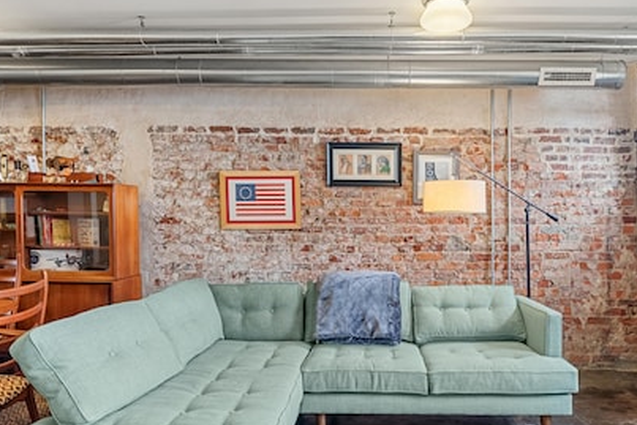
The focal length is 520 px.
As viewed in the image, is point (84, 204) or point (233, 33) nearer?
point (233, 33)

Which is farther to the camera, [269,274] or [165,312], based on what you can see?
[269,274]

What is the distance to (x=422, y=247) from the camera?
4.22 meters

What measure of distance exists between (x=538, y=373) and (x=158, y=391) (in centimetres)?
190

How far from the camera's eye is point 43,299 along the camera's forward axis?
2.77 meters

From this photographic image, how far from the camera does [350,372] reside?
109 inches

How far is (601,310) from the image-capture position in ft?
13.4

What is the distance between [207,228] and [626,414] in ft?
10.9

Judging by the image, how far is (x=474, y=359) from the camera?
2.81 m

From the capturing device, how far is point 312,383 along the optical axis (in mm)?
2767

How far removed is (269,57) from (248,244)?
1.50 meters

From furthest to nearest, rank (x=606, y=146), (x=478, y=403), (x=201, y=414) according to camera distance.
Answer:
(x=606, y=146)
(x=478, y=403)
(x=201, y=414)

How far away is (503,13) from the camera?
10.6 ft

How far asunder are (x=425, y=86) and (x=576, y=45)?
1.04m

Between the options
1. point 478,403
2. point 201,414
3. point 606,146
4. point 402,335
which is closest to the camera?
point 201,414

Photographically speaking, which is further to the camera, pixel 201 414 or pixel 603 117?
pixel 603 117

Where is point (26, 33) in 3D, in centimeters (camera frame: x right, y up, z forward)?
(-187, 114, 359)

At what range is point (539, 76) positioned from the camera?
12.0ft

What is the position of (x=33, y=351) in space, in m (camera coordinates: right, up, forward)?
(-1.06, -0.53, 2.03)

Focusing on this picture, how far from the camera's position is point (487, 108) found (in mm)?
4205

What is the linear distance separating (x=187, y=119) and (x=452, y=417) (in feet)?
10.1

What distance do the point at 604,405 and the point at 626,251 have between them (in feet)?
4.67

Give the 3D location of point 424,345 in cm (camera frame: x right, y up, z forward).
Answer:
(69, -86, 326)
